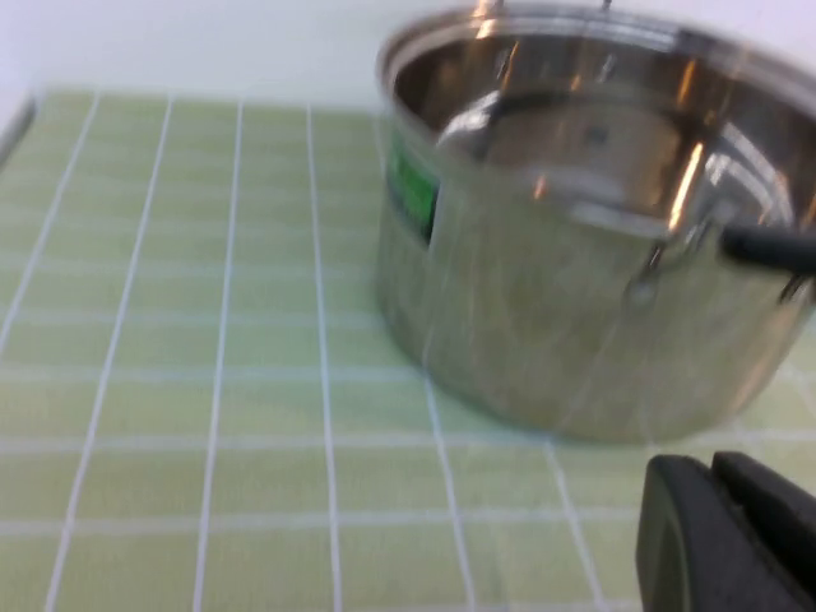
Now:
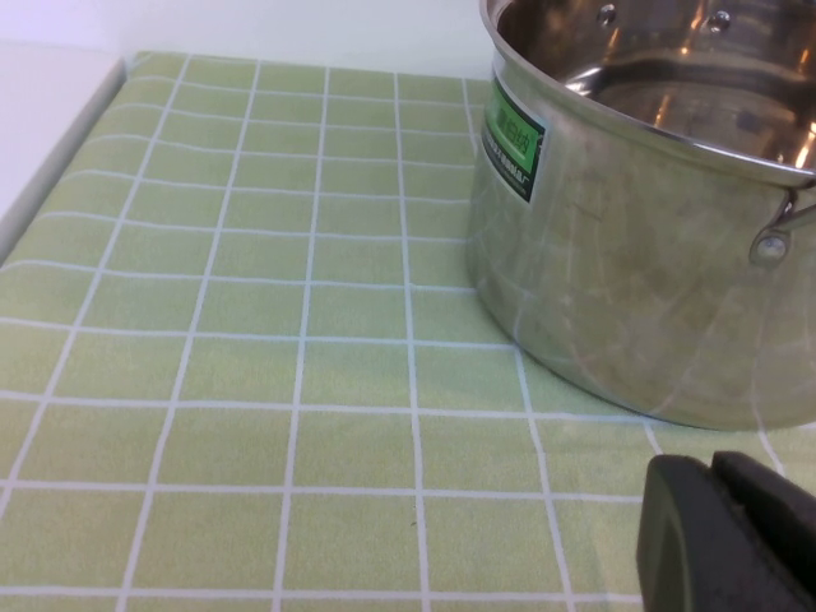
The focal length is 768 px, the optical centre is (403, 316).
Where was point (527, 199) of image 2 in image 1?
[427, 244]
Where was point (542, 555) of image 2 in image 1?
[449, 572]
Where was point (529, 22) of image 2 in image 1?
[425, 74]
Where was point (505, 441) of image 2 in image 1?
[415, 466]
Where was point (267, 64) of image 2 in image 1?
[178, 101]
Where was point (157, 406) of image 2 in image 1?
[72, 446]
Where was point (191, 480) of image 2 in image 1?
[108, 518]
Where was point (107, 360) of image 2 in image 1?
[20, 402]
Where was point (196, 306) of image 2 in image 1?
[111, 345]
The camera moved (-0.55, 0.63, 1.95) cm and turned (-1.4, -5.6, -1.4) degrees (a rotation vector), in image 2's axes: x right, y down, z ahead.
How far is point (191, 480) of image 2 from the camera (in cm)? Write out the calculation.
In image 1: (108, 518)
Lens distortion: small
With the camera's turn undone = (108, 518) rotated by (1.4, 5.6, 1.4) degrees = (188, 486)
Disparity in y = 486 - 480 = 6 px, too small to triangulate
Depth ≈ 30.7 cm
